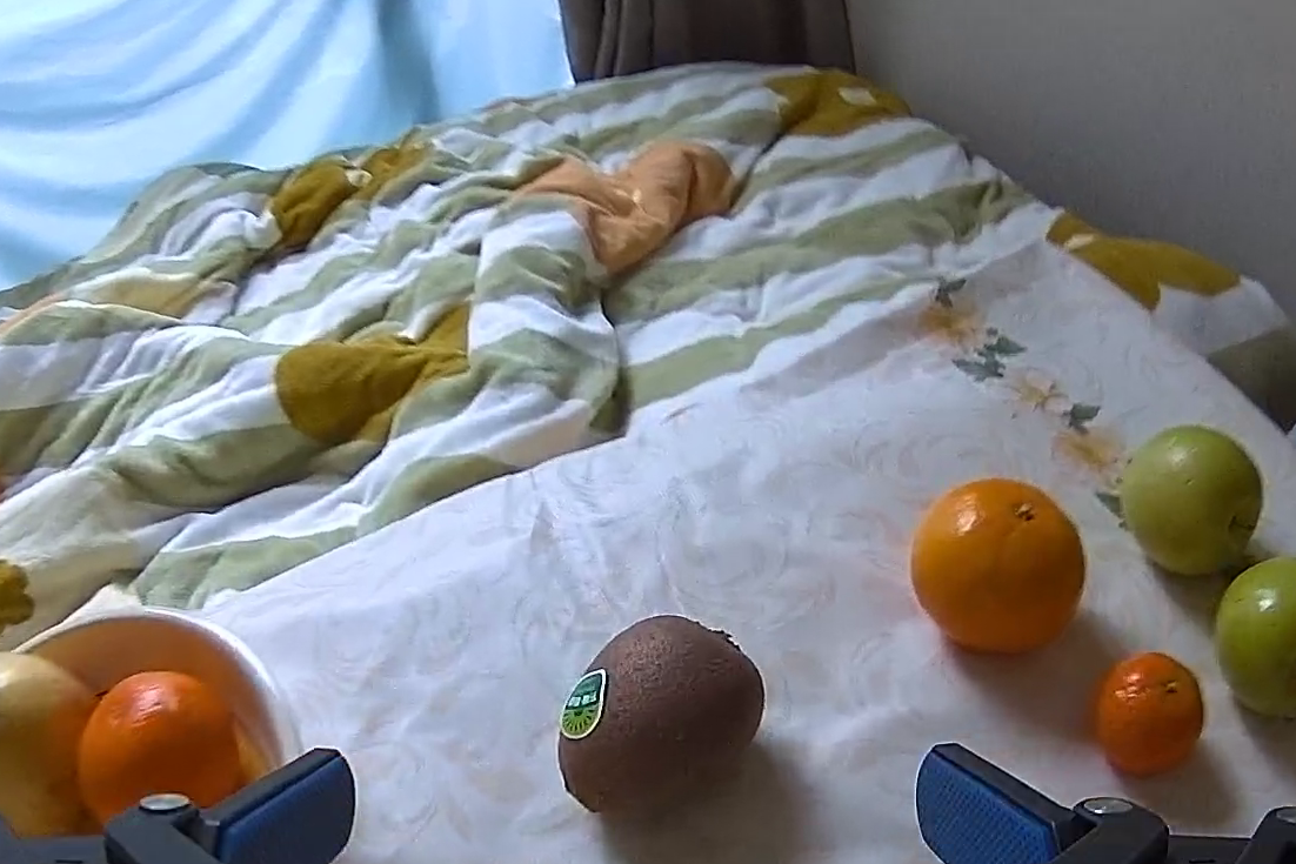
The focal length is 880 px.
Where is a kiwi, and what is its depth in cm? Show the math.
Position in the image: (661, 717)
Endpoints: (606, 817), (709, 628)
Size in pixels = √((709 − 606)² + (817 − 628)²) = 215 px
Actual size ≈ 6.0 cm
Distance = focal length × actual size ÷ size in pixels = 880 × 6.0 ÷ 215 = 24.6 cm
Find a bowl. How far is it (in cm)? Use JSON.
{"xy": [246, 674], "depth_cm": 26.0}
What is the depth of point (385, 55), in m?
1.214
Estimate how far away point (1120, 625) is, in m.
0.268
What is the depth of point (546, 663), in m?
0.290
